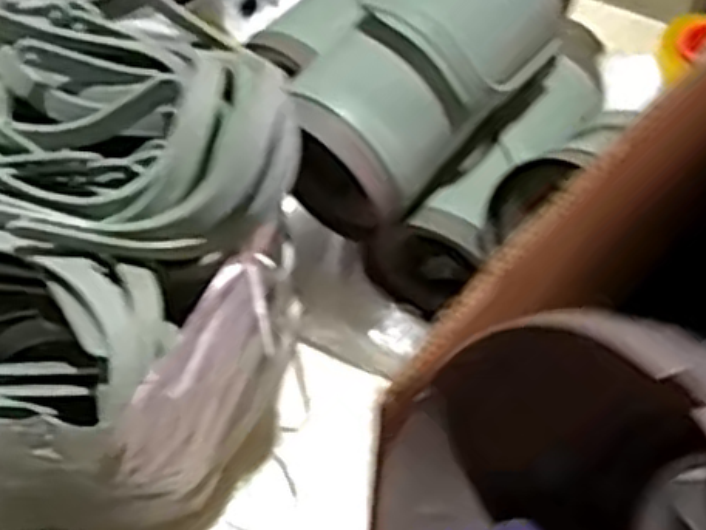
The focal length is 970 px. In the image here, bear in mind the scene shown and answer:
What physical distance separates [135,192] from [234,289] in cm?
10.5

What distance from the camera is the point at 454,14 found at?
3.058 ft

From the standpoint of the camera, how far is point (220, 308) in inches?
29.15

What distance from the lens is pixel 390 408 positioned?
324 millimetres

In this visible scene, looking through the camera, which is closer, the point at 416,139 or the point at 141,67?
the point at 141,67

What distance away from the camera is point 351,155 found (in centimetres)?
92.1

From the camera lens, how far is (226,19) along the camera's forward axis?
4.162ft

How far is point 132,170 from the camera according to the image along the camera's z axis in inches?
28.57

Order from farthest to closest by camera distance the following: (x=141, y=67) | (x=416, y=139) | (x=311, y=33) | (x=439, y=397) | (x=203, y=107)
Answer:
1. (x=311, y=33)
2. (x=416, y=139)
3. (x=141, y=67)
4. (x=203, y=107)
5. (x=439, y=397)

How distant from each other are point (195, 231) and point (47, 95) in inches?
7.11

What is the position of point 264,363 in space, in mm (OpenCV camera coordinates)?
(-88, 99, 963)

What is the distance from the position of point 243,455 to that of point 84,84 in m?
0.416

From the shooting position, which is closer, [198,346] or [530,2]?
[198,346]

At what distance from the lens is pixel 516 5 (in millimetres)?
934

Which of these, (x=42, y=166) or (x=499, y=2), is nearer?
(x=42, y=166)

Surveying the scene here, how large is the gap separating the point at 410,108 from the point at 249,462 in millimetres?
395

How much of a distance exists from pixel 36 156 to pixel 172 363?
184 mm

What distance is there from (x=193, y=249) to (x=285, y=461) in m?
0.393

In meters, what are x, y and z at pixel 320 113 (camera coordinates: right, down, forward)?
(-0.031, -0.140, 0.916)

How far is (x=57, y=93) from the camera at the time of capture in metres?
0.769

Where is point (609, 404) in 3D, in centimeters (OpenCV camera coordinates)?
(9.3, 5.1, 35.4)

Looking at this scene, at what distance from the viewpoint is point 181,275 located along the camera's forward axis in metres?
0.777

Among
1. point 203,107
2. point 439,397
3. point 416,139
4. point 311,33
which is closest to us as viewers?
point 439,397
